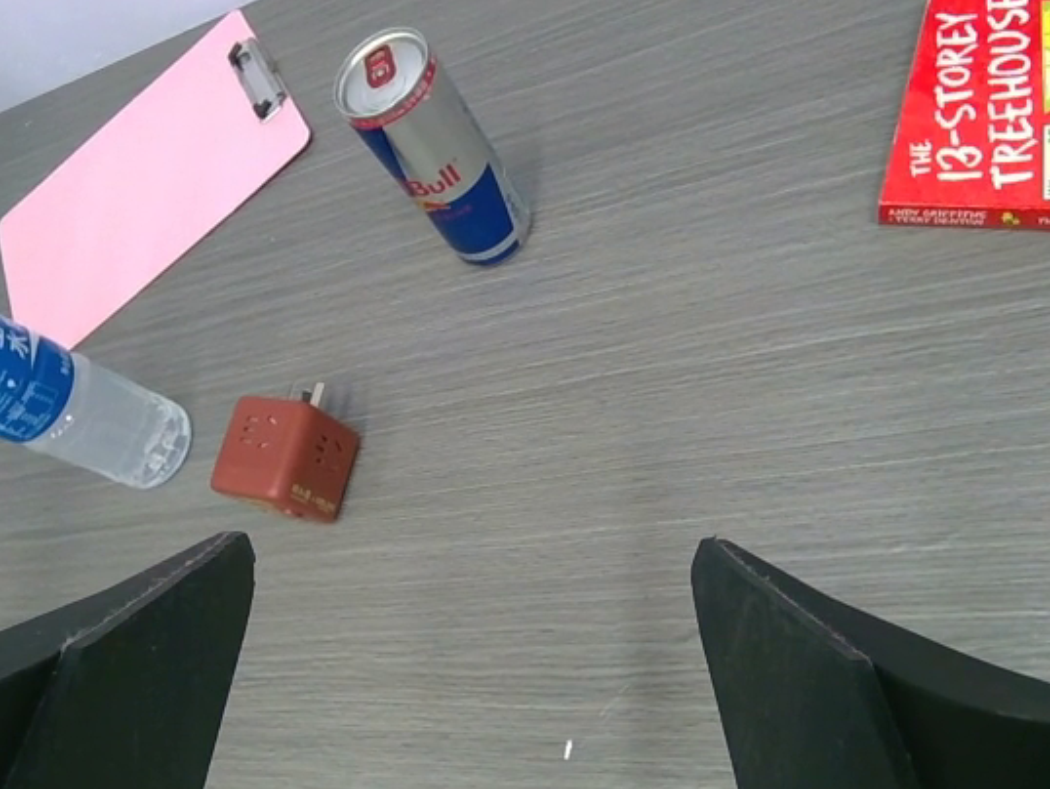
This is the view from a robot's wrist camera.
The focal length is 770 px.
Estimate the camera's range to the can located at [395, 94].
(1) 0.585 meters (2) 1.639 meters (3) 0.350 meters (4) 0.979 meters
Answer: (3) 0.350 meters
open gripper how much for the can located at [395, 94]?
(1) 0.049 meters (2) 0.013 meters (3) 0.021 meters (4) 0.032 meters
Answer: (1) 0.049 meters
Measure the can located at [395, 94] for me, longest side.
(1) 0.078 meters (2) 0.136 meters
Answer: (2) 0.136 meters
